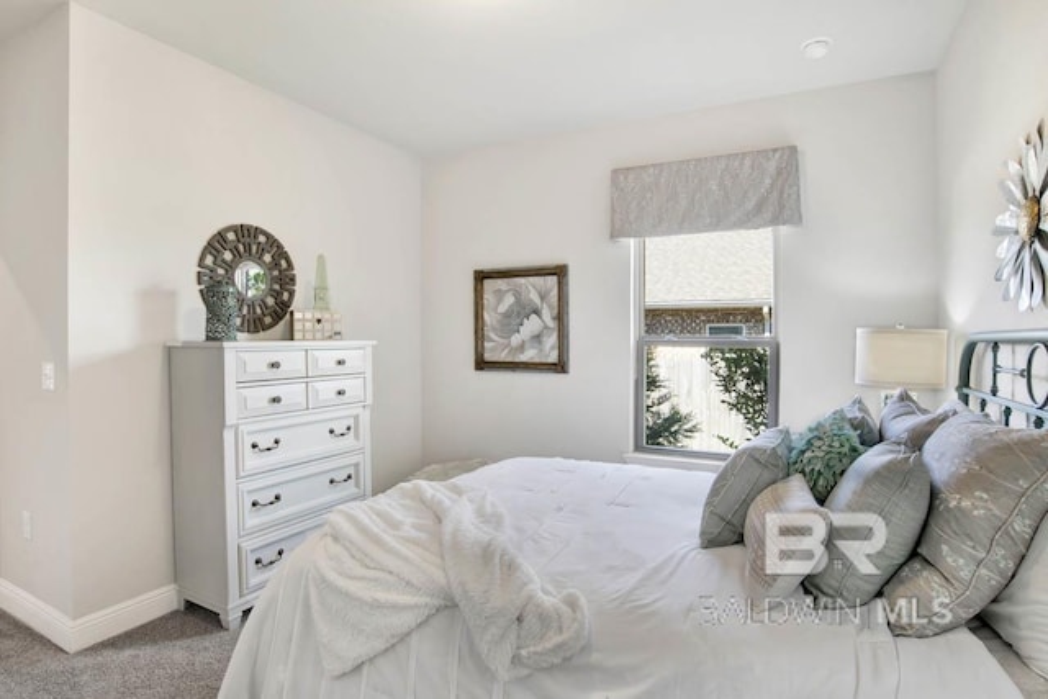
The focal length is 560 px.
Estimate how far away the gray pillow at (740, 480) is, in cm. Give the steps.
Endpoints: (786, 427), (702, 548)
Real size ≈ 42.2 cm
Apparent size = √((786 - 702)² + (548 - 427)²) = 147 px
Depth = focal length · real size / apparent size = 560 · 42.2 / 147 = 160.8 cm
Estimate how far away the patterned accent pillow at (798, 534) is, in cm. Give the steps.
Endpoints: (787, 477), (787, 598)
Real size ≈ 29.2 cm
Apparent size = 598 - 477 = 121 px
Depth = focal length · real size / apparent size = 560 · 29.2 / 121 = 135.1 cm
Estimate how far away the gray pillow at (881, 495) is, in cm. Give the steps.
Endpoints: (902, 444), (831, 605)
Real size ≈ 39.0 cm
Apparent size = √((902 - 831)² + (605 - 444)²) = 176 px
Depth = focal length · real size / apparent size = 560 · 39.0 / 176 = 124.1 cm
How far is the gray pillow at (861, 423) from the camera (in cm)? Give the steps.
Endpoints: (849, 400), (876, 444)
Real size ≈ 17.2 cm
Apparent size = √((876 - 849)² + (444 - 400)²) = 52 px
Depth = focal length · real size / apparent size = 560 · 17.2 / 52 = 185.2 cm
